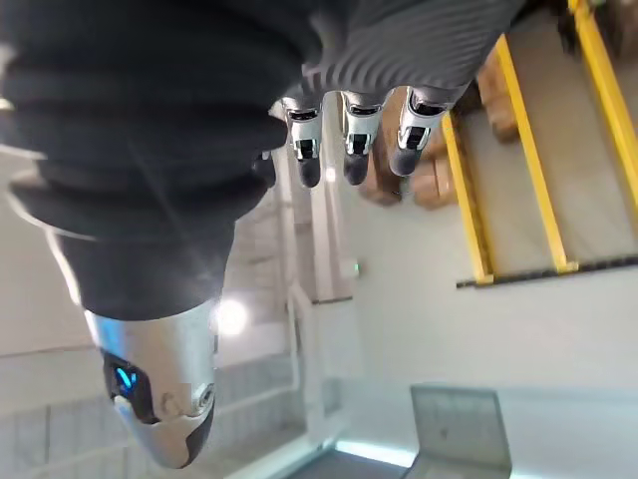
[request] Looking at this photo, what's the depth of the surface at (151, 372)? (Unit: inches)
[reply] roughly 3.2in
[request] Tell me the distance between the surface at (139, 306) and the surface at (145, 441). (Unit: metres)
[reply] roughly 0.072m
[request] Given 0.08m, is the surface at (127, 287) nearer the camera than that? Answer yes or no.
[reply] yes
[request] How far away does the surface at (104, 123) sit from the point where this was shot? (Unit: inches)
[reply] roughly 1.7in
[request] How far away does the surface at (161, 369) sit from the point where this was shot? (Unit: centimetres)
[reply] roughly 7.9cm
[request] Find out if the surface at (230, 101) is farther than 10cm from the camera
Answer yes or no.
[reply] no
